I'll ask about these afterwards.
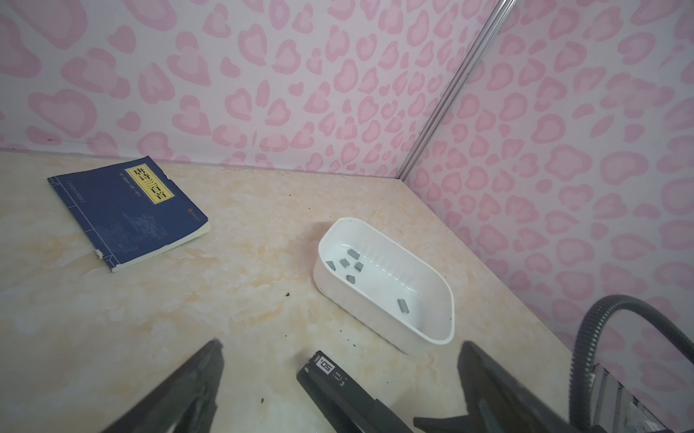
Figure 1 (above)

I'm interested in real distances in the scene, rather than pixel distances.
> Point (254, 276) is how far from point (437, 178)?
around 73.7 cm
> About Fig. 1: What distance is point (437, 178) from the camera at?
around 88.3 cm
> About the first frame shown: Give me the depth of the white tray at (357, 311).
around 38.4 cm
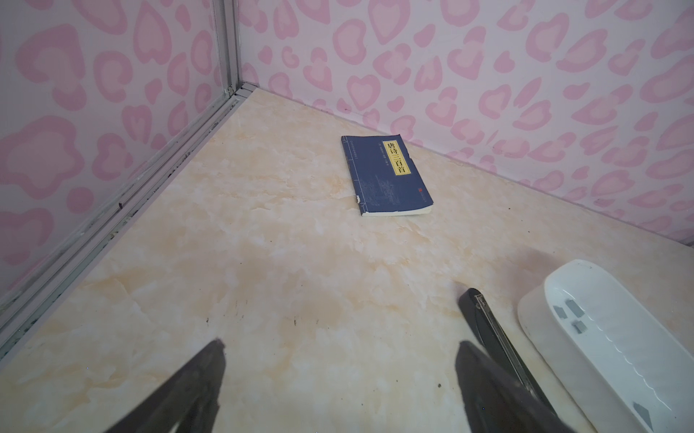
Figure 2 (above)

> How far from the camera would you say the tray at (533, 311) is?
around 32.7 cm
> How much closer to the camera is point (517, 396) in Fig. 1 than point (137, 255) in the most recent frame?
22.2 cm
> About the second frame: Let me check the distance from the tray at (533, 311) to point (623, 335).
around 16.7 cm
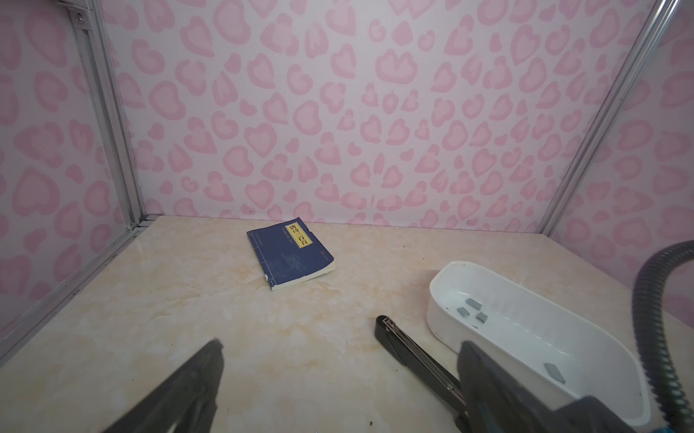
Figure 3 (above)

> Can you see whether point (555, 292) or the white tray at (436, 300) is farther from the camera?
point (555, 292)
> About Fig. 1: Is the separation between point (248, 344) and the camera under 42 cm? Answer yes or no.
yes
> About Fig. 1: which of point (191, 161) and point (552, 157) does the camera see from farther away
point (552, 157)
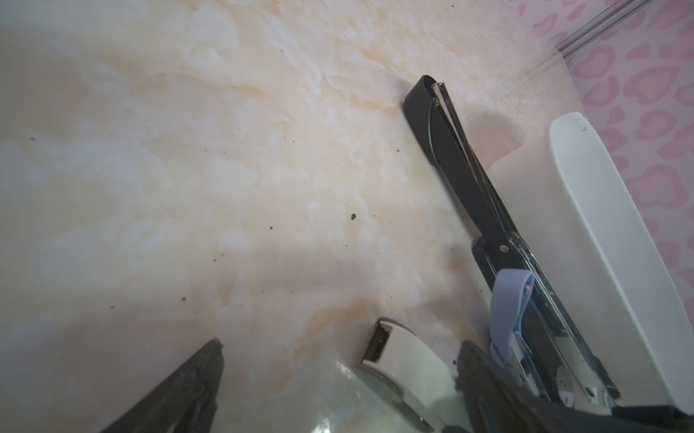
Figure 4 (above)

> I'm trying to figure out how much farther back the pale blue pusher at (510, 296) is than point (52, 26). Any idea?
around 5.0 cm
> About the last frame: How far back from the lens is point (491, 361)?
around 7.9 cm
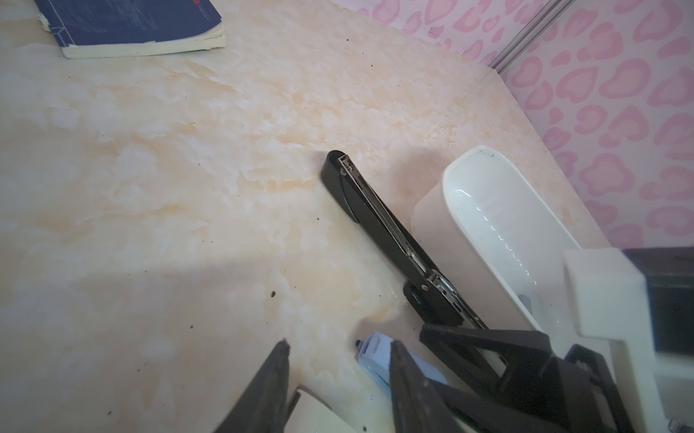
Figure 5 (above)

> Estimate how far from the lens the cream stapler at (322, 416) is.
around 13.3 cm
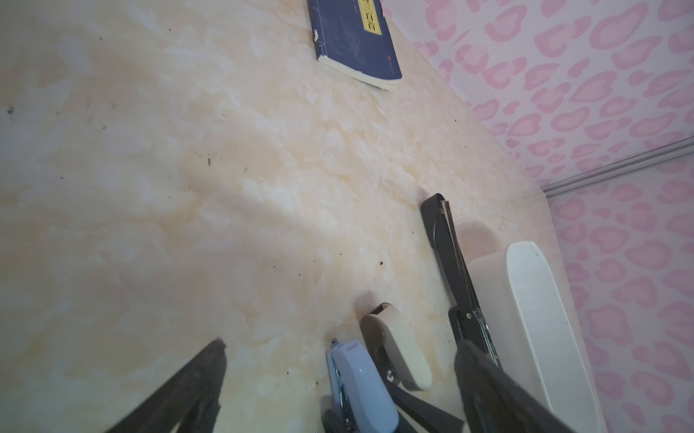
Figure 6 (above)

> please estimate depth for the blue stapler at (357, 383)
around 16.6 cm
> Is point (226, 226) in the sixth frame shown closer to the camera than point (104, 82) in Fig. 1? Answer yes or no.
yes
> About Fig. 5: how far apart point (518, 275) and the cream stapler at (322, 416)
around 30.5 cm
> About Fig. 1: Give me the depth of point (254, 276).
around 37.7 cm
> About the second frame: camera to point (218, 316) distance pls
around 27.1 cm
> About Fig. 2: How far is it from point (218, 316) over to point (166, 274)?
around 7.9 cm
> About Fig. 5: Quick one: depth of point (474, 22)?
around 57.5 cm
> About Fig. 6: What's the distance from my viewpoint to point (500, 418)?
around 6.9 cm
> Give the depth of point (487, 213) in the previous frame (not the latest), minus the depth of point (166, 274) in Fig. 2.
4.6 cm
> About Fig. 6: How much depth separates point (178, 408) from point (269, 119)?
around 15.7 cm
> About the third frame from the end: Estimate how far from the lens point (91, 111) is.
around 10.3 cm
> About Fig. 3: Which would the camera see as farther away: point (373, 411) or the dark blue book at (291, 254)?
the dark blue book at (291, 254)
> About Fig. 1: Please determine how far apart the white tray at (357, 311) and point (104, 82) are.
around 53.5 cm
